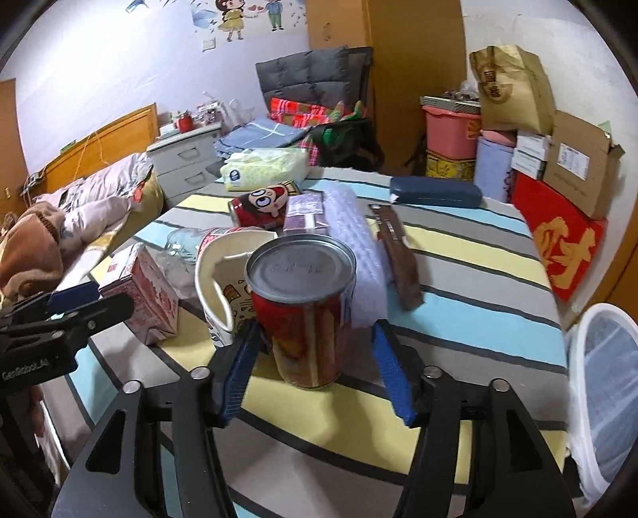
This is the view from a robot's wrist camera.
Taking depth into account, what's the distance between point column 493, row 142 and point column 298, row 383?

Close to 37.8in.

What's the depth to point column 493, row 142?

Estimated at 24.4in.

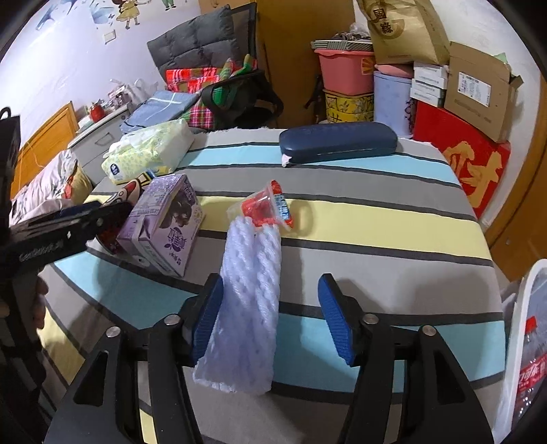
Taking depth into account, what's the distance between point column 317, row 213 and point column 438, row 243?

Close to 4.3in.

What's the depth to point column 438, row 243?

Estimated at 5.1in.

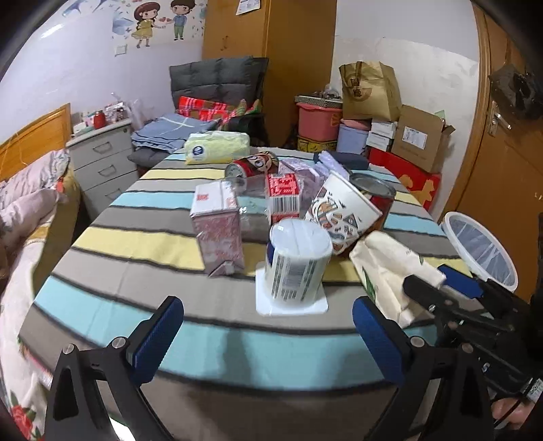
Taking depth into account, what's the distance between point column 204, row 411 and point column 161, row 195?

Close to 11.5in.

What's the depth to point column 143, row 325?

Estimated at 3.0in.

